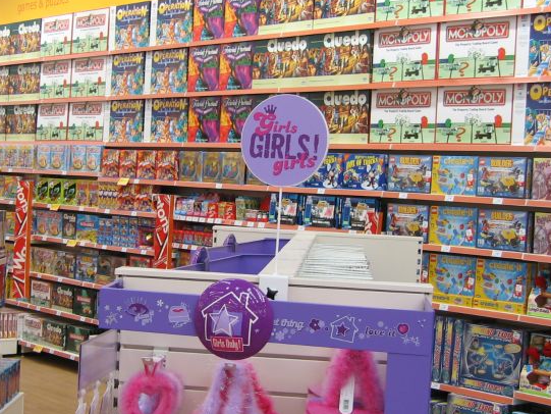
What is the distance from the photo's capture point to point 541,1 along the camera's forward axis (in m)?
5.05

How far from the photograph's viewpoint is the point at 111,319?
1.87 metres

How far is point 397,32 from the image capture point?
18.4 ft

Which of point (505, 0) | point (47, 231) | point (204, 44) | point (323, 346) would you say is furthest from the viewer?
point (47, 231)

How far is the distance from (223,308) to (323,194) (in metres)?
4.17

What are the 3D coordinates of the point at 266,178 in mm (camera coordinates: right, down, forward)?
(-26, -75, 2363)

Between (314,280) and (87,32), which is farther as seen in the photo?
(87,32)

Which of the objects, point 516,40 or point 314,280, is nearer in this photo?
point 314,280

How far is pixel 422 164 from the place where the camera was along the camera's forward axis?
216 inches

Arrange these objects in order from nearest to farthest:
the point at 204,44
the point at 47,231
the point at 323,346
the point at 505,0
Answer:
the point at 323,346
the point at 505,0
the point at 204,44
the point at 47,231

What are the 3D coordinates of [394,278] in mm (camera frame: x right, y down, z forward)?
(519, 317, 3880)

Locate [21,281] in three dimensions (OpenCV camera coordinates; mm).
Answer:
(-2381, 699, 7983)

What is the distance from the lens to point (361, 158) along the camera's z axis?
578 cm

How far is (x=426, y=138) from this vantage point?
552cm

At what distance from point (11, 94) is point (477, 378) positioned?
5.53m

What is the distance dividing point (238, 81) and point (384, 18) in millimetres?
1306

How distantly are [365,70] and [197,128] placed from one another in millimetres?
1619

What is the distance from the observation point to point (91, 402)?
75.1 inches

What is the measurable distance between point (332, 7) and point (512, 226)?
1878mm

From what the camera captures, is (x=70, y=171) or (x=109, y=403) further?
(x=70, y=171)

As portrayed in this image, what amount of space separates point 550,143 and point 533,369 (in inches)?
49.5

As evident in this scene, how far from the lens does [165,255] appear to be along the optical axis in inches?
265

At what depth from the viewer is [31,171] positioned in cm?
818
